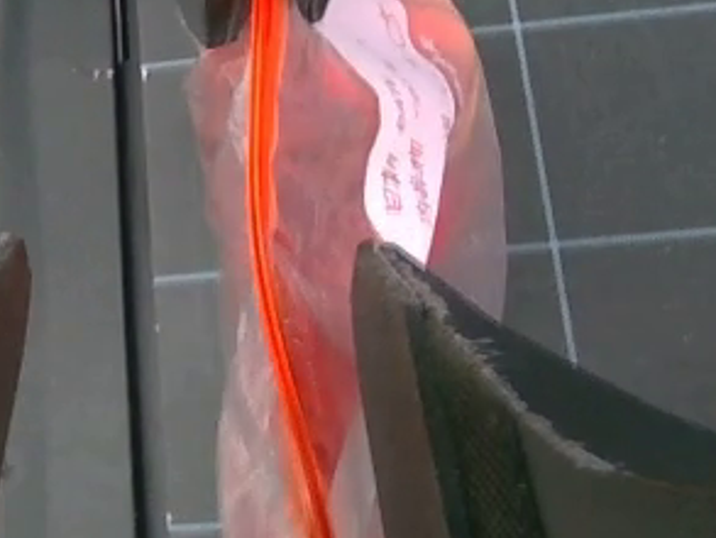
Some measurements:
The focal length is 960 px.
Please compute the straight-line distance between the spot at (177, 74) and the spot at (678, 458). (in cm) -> About 40.6 cm.
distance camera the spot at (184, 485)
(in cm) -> About 42.3 cm.
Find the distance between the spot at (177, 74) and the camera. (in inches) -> About 17.7 in.
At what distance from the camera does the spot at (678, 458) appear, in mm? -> About 73 mm.
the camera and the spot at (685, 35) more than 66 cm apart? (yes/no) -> No.
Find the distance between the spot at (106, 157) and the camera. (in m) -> About 0.442 m.
